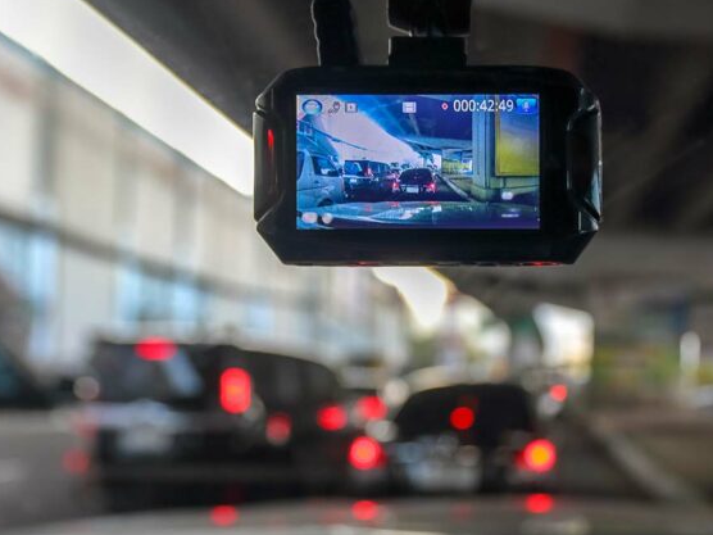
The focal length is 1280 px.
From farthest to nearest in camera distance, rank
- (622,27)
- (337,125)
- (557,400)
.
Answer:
(557,400) > (622,27) > (337,125)

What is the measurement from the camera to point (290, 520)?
571 cm

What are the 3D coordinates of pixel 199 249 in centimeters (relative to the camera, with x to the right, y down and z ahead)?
(-340, -39, 2772)

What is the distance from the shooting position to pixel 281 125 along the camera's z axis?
2.81m

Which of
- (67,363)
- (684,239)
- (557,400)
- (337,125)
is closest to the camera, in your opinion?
(337,125)

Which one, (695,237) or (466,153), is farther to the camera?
(695,237)

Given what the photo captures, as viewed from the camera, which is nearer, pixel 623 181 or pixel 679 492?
pixel 623 181

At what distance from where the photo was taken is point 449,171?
9.48 feet

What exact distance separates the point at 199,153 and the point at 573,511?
2.53m

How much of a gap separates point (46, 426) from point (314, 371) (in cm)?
320

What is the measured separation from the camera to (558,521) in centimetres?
540

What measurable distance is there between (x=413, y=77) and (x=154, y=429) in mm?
10357

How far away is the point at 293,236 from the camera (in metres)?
2.82

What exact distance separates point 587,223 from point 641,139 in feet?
10.1

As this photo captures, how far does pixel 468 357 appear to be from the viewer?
1396cm

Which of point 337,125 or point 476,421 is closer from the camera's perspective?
point 337,125

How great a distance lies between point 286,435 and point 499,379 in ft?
8.46

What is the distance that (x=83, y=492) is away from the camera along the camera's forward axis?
12.8 m

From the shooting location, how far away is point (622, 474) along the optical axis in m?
14.7

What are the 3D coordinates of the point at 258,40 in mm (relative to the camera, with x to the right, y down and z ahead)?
(-370, -855, 4820)

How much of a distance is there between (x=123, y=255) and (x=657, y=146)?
26733mm

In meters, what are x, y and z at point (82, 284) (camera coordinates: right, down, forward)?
(-6.77, 0.41, 31.67)

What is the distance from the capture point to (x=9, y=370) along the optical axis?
14.5 metres
